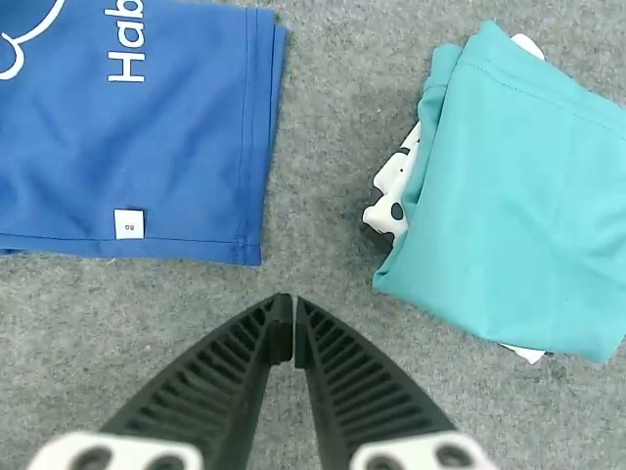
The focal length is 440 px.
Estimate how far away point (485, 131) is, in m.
0.248
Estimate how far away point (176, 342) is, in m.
0.251
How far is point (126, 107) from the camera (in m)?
0.245
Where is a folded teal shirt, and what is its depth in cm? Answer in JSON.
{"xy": [518, 195], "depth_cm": 25.2}
